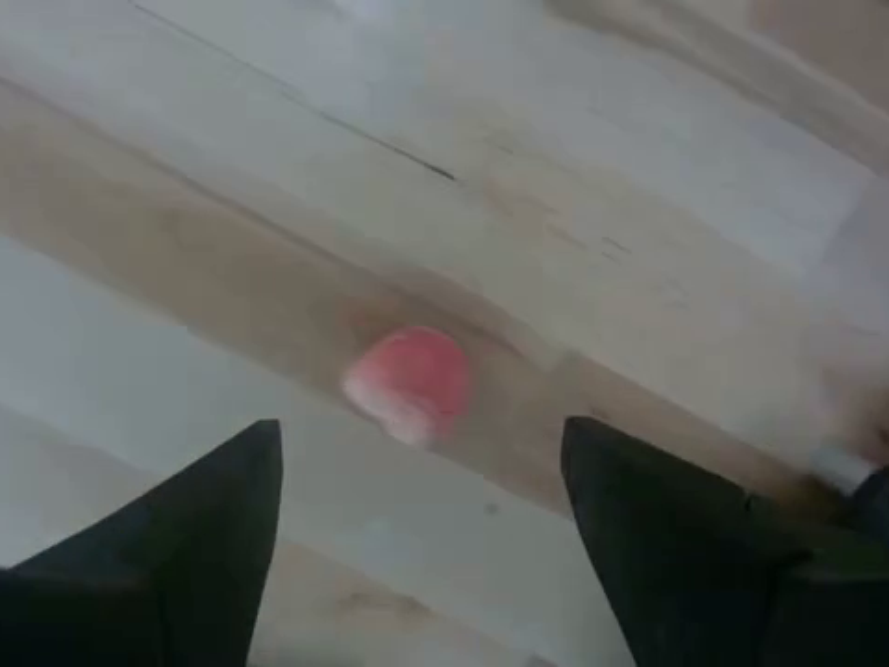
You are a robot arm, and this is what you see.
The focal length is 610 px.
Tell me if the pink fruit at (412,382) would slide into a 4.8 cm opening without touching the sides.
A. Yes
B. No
A
